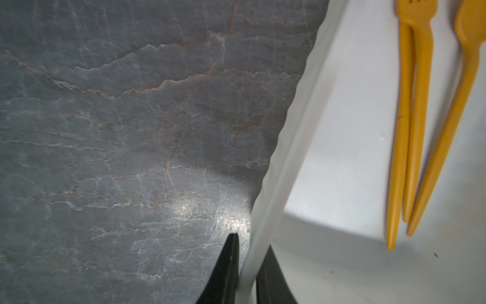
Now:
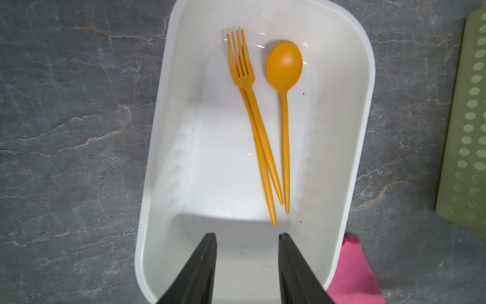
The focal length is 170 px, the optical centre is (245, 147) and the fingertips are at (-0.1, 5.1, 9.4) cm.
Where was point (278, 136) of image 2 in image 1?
[435, 119]
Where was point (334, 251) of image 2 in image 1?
out of view
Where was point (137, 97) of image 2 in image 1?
[238, 24]
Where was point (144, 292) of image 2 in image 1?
out of view
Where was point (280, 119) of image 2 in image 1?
[449, 91]
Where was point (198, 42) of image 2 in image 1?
out of view
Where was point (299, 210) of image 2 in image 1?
[431, 237]
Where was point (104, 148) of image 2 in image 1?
[183, 98]
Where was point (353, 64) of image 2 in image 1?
out of view
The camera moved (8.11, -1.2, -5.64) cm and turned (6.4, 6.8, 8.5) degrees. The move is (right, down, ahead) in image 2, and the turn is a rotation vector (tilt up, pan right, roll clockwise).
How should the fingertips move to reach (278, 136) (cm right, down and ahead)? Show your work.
Match in image 1: (435, 119)
Lens distortion: small
With the camera's turn undone = (435, 119) rotated by (-6.4, -6.8, -8.5) degrees = (388, 117)
Shift in x = 388 - 278 = 110 px
Pixels from centre = 388 - 245 = 143 px
Depth = (focal length * move right - pixels from centre * move ahead) / shift = (170 * 8.11 - 143 * (-5.64)) / 110 = (1378.7 - (-806.52)) / 110 = 2185.22 / 110 = 19.9 cm
Right of the camera = (x - centre x) * depth / focal length = (278 - 245) * 19.9 / 170 = 3.9 cm
Down from the camera = (y - centre y) * depth / focal length = (136 - 147) * 19.9 / 170 = -1.3 cm
From the fingertips = (right, down, depth) - fingertips = (3.9, -1.3, 19.9) - (-0.1, 5.1, 9.4) = (4.0, -6.4, 10.5) cm
Between the fingers? no
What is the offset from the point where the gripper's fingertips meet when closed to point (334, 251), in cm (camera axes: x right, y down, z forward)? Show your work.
Match in image 1: out of view, so can't triangulate
Estimated depth: about 14.9 cm
Right of the camera: about 7.7 cm
Down from the camera: about 8.6 cm
From the fingertips = (right, down, depth) - fingertips = (7.7, 8.6, 14.9) - (-0.1, 5.1, 9.4) = (7.8, 3.5, 5.5) cm
Between the fingers? no
